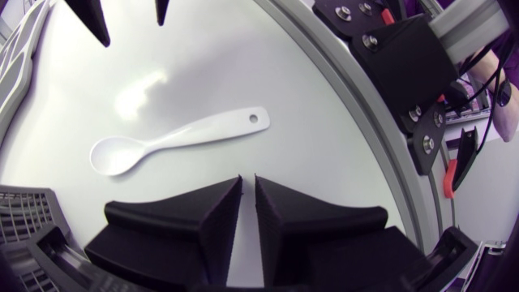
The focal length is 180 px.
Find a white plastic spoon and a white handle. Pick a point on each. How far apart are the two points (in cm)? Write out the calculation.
White plastic spoon: at (117, 152), depth ≈ 10.5 cm
White handle: at (237, 122), depth ≈ 12.4 cm
Offset in the image plane ≈ 8.7 cm
Depth offset = 12.4 - 10.5 = 1.9 cm
Total distance = √(offset in the image plane² + depth offset²) = √(8.7² + 1.9²) = 8.9 cm
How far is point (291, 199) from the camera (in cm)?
6.2
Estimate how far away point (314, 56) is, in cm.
13.9
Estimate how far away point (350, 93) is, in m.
0.127
